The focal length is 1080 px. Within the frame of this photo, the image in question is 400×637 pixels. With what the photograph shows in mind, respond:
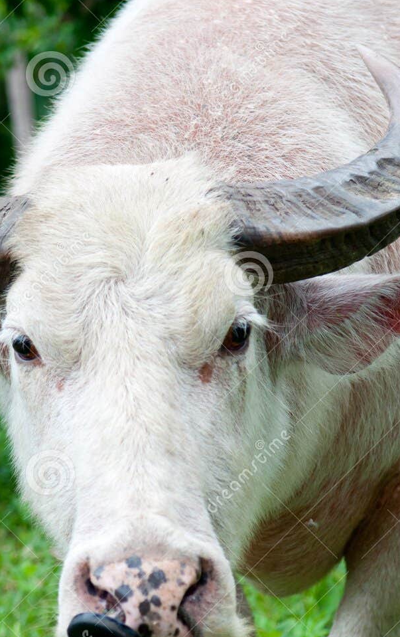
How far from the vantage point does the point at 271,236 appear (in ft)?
8.78

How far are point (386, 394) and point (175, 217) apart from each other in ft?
3.33

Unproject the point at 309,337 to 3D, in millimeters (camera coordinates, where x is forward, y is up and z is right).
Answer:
(3034, -54, 304)

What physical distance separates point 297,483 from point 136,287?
1051 mm

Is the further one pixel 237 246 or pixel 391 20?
pixel 391 20

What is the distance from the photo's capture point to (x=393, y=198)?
8.82 ft

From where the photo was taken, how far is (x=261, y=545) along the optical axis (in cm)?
356

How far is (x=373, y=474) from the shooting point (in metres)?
3.43

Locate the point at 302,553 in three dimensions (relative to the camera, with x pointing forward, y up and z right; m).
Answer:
(3.59, -0.78, 0.34)

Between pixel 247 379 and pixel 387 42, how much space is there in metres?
1.54

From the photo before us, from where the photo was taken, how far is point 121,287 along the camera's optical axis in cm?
254

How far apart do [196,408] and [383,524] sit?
48.4 inches

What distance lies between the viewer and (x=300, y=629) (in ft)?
15.3

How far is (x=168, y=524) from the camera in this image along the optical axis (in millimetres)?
2151

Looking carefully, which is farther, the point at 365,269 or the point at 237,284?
the point at 365,269

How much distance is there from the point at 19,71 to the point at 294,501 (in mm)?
22336

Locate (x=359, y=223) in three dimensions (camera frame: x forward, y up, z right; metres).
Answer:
(2.64, 0.23, 0.38)

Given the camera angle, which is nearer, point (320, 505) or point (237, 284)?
point (237, 284)

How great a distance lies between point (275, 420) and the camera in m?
2.99

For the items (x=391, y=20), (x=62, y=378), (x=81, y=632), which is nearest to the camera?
(x=81, y=632)

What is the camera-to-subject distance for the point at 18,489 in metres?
3.29

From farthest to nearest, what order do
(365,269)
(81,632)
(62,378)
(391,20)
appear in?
(391,20) → (365,269) → (62,378) → (81,632)

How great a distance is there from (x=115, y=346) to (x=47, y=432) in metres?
0.31
